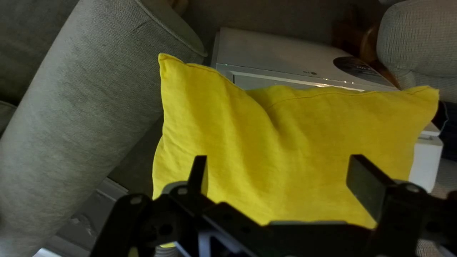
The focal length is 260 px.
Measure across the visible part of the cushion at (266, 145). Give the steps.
True size: about 34.2 cm
Endpoints: (162, 132), (411, 164)
Size in pixels = sqrt((411 - 162)^2 + (164 - 132)^2) = 251 px
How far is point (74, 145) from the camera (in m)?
0.589
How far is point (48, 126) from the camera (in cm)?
56.3
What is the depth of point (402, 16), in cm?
72.7
